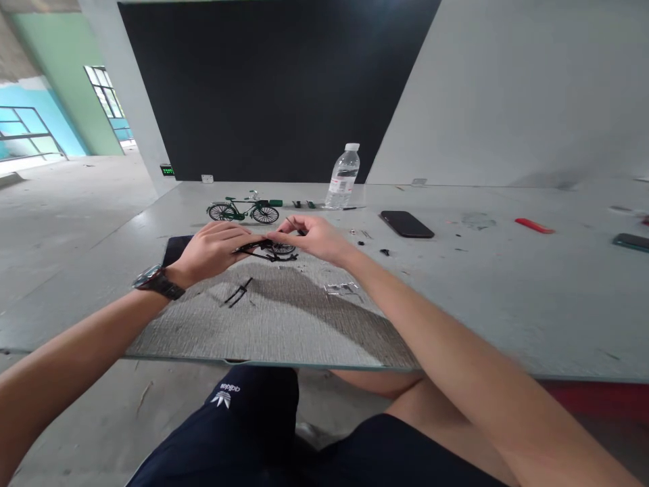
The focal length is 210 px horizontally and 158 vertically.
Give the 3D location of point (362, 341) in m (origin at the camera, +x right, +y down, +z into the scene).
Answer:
(0.045, 0.167, 0.302)

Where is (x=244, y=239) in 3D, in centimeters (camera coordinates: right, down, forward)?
(-11.0, -0.8, 27.6)

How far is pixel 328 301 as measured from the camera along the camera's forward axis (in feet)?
1.14

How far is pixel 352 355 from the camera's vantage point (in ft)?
0.92

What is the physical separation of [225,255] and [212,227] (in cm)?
6.2

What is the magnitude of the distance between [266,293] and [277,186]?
0.59 meters

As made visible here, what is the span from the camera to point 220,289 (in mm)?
317

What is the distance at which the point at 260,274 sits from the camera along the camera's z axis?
365mm

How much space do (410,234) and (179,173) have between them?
2.808 ft

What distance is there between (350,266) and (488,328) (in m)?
0.23

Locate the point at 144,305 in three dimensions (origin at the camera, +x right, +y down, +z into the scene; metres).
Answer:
(-0.211, 0.100, 0.204)

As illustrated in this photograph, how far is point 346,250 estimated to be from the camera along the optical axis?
30.5 cm

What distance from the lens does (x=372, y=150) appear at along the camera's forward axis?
87.4 centimetres

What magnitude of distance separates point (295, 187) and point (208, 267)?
1.992 feet

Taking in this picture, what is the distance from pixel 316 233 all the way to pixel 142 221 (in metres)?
0.49

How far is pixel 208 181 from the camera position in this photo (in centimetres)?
77.7

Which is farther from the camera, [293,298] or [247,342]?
[293,298]

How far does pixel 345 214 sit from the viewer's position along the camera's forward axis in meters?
0.65

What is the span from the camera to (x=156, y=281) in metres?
0.22
